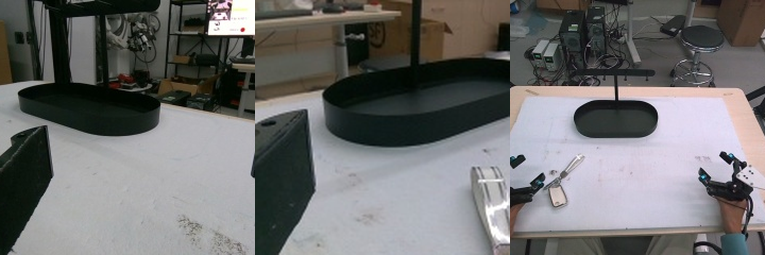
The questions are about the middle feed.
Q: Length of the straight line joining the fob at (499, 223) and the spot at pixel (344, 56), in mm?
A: 1957
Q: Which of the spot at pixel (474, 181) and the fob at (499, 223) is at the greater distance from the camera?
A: spot at pixel (474, 181)
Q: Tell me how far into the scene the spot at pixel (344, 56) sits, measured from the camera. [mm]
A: 2067
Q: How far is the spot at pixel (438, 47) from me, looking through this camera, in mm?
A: 2178
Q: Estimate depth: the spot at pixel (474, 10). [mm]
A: 3074
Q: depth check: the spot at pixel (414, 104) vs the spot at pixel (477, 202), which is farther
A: spot at pixel (414, 104)
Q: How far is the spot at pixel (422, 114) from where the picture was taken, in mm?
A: 302
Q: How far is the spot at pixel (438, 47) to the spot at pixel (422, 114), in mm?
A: 1969
